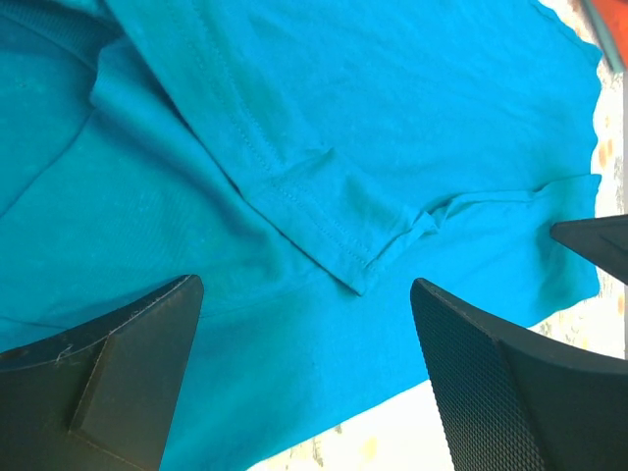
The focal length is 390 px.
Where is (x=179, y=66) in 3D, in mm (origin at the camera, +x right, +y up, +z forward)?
(-46, 63, 139)

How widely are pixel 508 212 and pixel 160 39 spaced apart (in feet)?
0.947

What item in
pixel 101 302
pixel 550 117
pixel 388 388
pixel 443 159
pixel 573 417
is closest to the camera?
pixel 573 417

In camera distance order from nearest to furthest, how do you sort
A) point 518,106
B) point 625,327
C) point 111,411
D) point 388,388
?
point 111,411, point 388,388, point 518,106, point 625,327

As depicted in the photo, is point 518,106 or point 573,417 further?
point 518,106

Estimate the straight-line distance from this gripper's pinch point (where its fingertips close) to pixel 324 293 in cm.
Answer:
4.7

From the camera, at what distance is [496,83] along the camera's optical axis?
0.999 ft

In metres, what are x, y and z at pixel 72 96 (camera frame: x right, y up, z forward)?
(-0.078, 0.047, 0.127)

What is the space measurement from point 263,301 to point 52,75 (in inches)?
4.50

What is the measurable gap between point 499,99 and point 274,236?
0.246 m

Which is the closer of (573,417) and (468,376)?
(573,417)

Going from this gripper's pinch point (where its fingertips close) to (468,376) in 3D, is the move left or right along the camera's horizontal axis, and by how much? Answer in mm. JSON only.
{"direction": "right", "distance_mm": 42}

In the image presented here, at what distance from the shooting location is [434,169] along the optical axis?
25.2 cm

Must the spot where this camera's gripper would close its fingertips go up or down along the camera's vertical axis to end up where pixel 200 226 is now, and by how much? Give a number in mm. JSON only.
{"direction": "up", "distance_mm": 23}

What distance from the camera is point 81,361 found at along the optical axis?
0.074 m

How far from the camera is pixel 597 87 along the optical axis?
45.6 cm

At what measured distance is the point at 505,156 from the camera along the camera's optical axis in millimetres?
314

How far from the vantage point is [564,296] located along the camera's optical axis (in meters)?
0.402

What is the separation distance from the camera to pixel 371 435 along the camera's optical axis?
0.223 meters

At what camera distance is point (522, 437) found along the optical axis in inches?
2.83

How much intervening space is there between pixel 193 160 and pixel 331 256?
8.1cm

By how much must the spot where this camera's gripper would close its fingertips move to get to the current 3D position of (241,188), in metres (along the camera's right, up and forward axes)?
(-0.025, 0.039, 0.009)

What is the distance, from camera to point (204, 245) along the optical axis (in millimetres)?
155

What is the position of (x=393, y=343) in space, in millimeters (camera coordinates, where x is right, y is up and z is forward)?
(51, -61, 226)

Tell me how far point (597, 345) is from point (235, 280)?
1.809 feet

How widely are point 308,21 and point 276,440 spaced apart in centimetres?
19.9

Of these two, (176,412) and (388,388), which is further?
(388,388)
